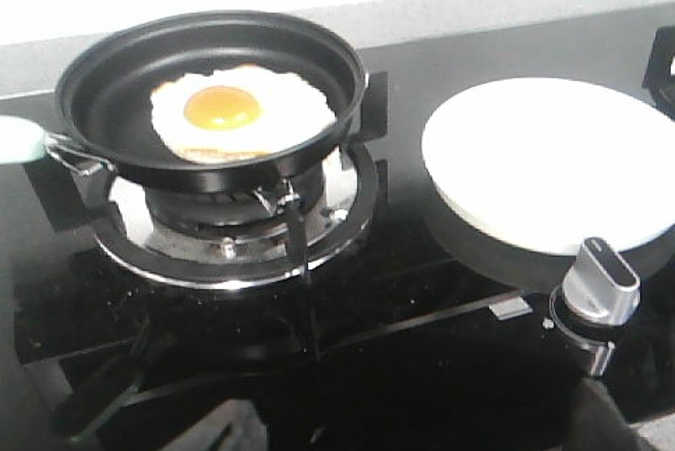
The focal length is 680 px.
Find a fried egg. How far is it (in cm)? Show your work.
Location: (244, 112)
Opposite edges: (154, 126), (325, 98)
Span in pixels = √((325 − 154)² + (126 − 98)²) = 173 px
Real span ≈ 9.5 cm
Distance = focal length × real span / span in pixels = 680 × 9.5 / 173 = 37.3 cm
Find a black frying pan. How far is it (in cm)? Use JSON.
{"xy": [102, 92], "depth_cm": 39.4}
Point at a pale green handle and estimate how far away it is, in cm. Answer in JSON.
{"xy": [13, 140], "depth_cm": 30.7}
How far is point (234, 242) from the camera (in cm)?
39.5
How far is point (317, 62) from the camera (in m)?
0.422
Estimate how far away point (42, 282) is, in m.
0.384
